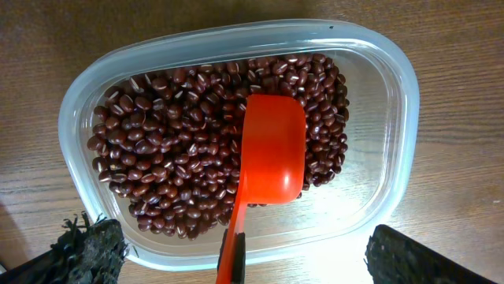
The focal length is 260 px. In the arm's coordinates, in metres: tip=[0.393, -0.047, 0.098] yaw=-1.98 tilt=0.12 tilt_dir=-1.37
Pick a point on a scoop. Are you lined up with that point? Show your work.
Scoop: pixel (272, 172)
Going straight down, the gripper lands at: (243, 190)
Error right in the picture ≈ 0.013 m
Error up in the picture ≈ 0.010 m
Picture right, in the arm's axes = (cos(yaw), sin(yaw)) = (cos(-1.98), sin(-1.98)) = (-0.398, -0.917)
Picture up, in the arm's axes = (-sin(yaw), cos(yaw)) = (0.917, -0.398)
Move = error right · picture right + error up · picture up = 0.013 · (-0.398, -0.917) + 0.010 · (0.917, -0.398) = (0.004, -0.016) m
Goal = tip + move = (0.393, -0.047) + (0.004, -0.016) = (0.397, -0.063) m
Distance to move = √(0.004² + (-0.016)²) = 0.016 m
Lined up (within 0.02 m)? 0.016 < 0.02, so yes
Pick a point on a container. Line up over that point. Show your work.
Container: pixel (333, 218)
Going straight down, the gripper lands at: (243, 190)
Error right in the picture ≈ 0.087 m
Error up in the picture ≈ -0.079 m
Picture right, in the arm's axes = (cos(yaw), sin(yaw)) = (cos(-1.98), sin(-1.98)) = (-0.398, -0.917)
Picture up, in the arm's axes = (-sin(yaw), cos(yaw)) = (0.917, -0.398)
Move = error right · picture right + error up · picture up = 0.087 · (-0.398, -0.917) + (-0.079) · (0.917, -0.398) = (-0.107, -0.048) m
Goal = tip + move = (0.393, -0.047) + (-0.107, -0.048) = (0.286, -0.095) m
Distance to move = √((-0.107)² + (-0.048)²) = 0.117 m
Already lined up (within 0.02 m)? 0.117 ≥ 0.02, so no
